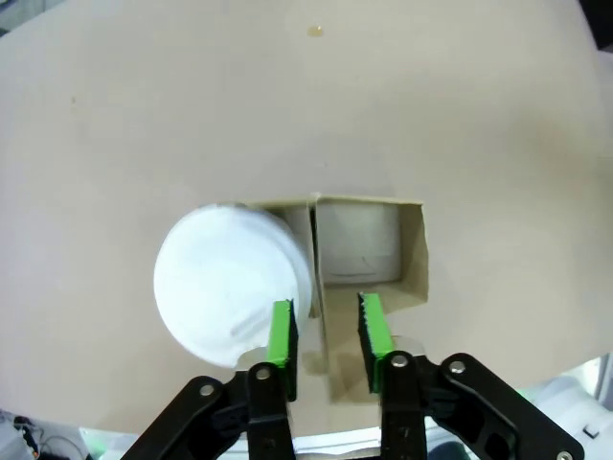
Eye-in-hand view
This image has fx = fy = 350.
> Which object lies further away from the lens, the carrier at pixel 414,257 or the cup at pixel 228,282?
the carrier
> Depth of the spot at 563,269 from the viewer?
35.9 centimetres
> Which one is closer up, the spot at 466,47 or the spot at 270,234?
the spot at 270,234
